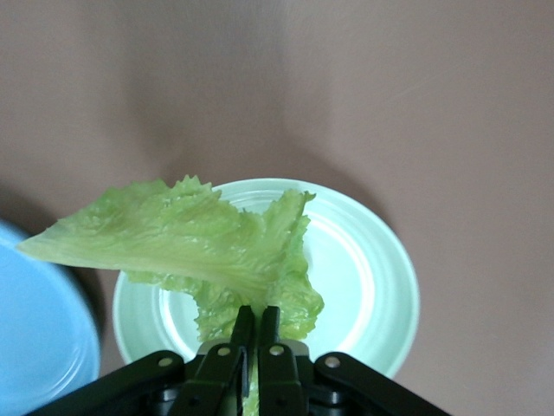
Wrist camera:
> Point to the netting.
No netting in view, so I can't say.
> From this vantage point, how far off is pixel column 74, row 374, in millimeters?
I'd estimate 237 mm.
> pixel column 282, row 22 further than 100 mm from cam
yep
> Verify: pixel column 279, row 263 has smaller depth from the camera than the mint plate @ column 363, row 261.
yep
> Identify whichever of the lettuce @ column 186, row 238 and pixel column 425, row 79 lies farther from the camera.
Pixel column 425, row 79 is the more distant one.
